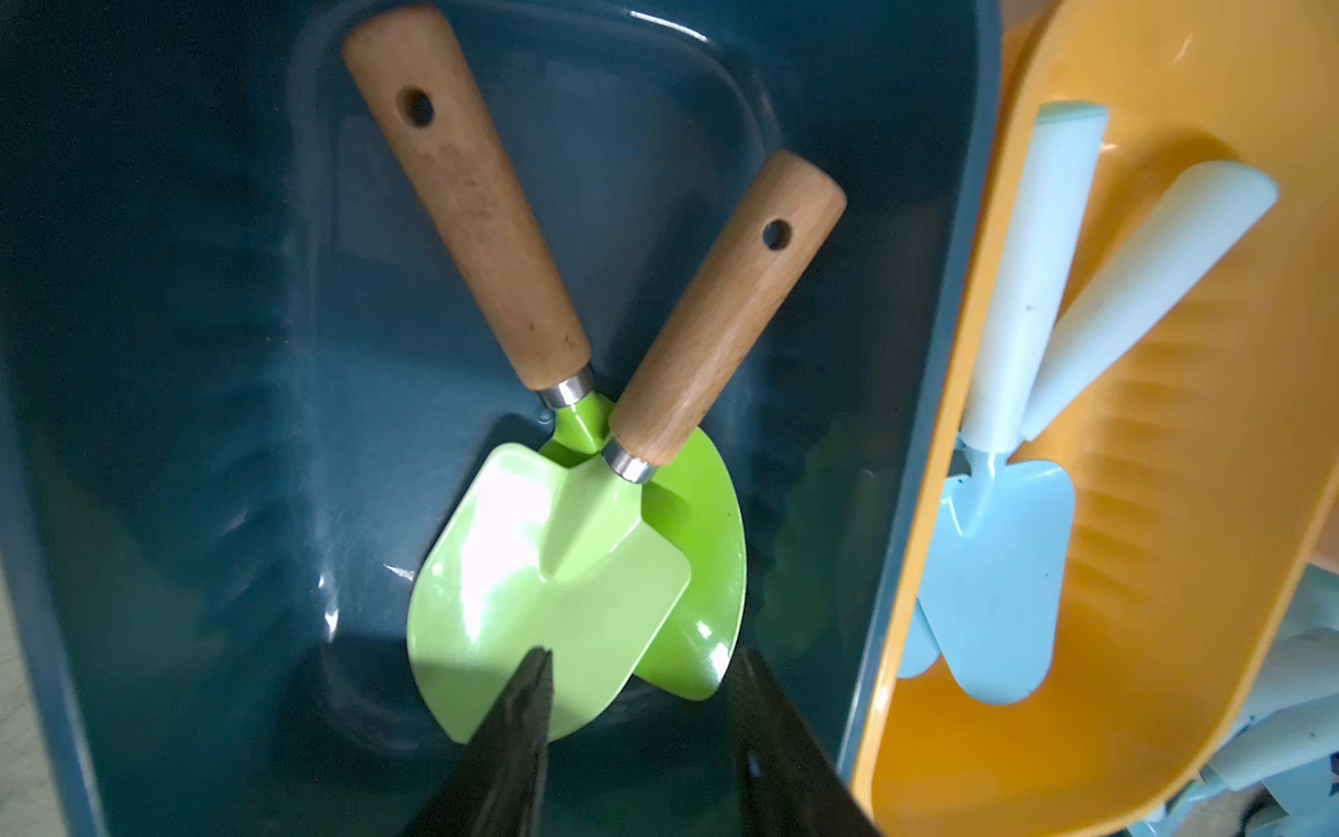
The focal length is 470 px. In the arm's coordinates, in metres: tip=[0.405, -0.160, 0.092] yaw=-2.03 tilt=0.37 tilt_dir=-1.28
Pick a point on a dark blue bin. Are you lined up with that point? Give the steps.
Dark blue bin: pixel (262, 393)
Spot straight below the gripper: (606, 545)
Gap right in the image: about -0.087 m
Gap up in the image: about 0.047 m
Image right, in the arm's axes = (cos(yaw), sin(yaw)) = (cos(-2.03), sin(-2.03)) = (-0.443, -0.896)
Image up, in the arm's axes = (-sin(yaw), cos(yaw)) = (0.896, -0.443)
Move = gap right * image right + gap up * image up = -0.087 * (-0.443, -0.896) + 0.047 * (0.896, -0.443) = (0.081, 0.057) m
Target = tip + move = (0.405, -0.160) + (0.081, 0.057) = (0.486, -0.103) m
Distance to move = sqrt(0.081^2 + 0.057^2) = 0.099 m
Lined up (within 0.02 m)? 0.099 >= 0.02, so no
